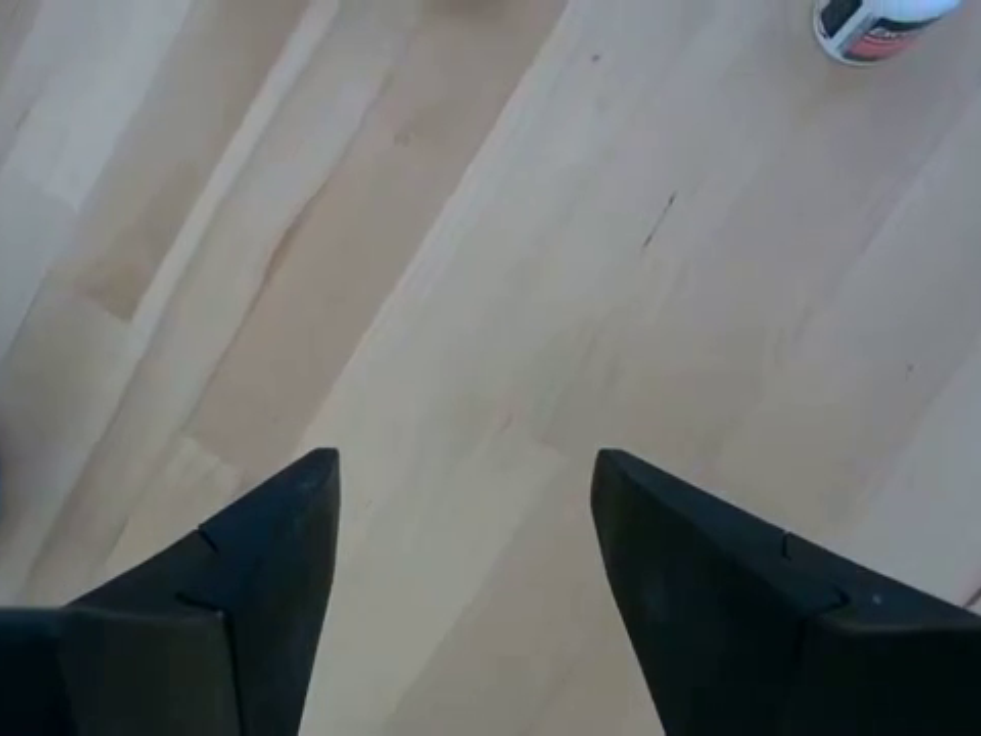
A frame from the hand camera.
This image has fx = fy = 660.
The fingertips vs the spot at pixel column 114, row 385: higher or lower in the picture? lower
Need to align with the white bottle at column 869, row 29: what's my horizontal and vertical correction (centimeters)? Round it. right: 14, up: 9
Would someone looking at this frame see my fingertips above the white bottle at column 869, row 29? no
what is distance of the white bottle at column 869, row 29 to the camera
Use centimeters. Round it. 21
